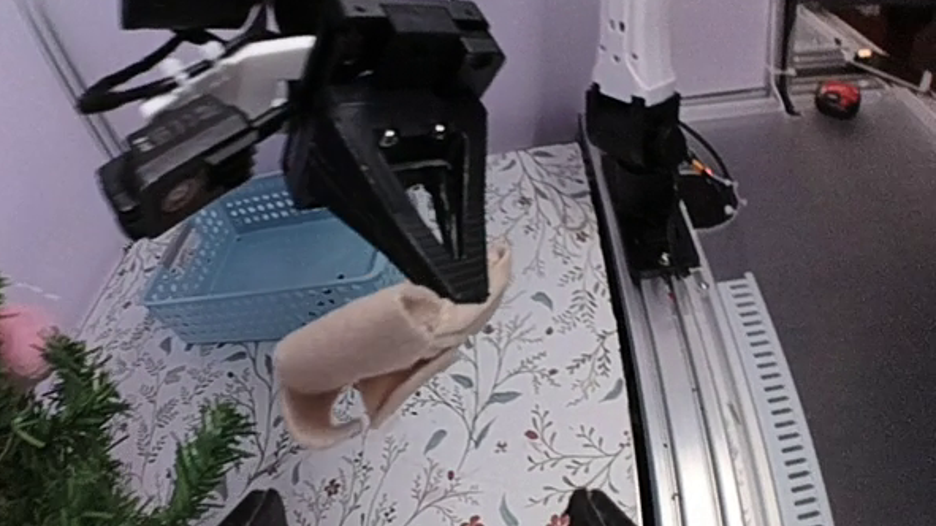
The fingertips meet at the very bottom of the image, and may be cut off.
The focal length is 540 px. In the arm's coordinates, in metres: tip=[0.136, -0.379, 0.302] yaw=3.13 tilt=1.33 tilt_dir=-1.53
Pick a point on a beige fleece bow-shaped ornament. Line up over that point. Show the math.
Beige fleece bow-shaped ornament: pixel (382, 346)
Where the gripper would land: below the picture
Error right in the picture ~ -0.020 m
Error up in the picture ~ 0.067 m
Picture right, in the arm's axes = (cos(yaw), sin(yaw)) = (cos(3.13), sin(3.13)) = (-1.000, 0.012)
Picture up, in the arm's axes = (-sin(yaw), cos(yaw)) = (-0.012, -1.000)
Move = error right * picture right + error up * picture up = -0.020 * (-1.000, 0.012) + 0.067 * (-0.012, -1.000) = (0.019, -0.067) m
Target = tip + move = (0.136, -0.379) + (0.019, -0.067) = (0.155, -0.446) m
Length of the move = sqrt(0.019**2 + (-0.067)**2) = 0.070 m
Lined up before moving (within 0.02 m)? 0.070 >= 0.02, so no
